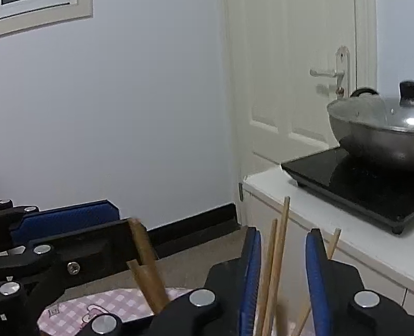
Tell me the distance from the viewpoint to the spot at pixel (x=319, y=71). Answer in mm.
Around 968 mm
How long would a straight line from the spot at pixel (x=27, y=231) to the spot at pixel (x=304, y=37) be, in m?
Around 1.138 m
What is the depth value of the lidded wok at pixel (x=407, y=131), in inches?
Around 15.7 in
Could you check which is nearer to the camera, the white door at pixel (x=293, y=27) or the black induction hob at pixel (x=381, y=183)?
The black induction hob
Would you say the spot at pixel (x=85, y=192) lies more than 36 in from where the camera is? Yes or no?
Yes
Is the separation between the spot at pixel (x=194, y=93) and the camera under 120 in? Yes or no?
Yes
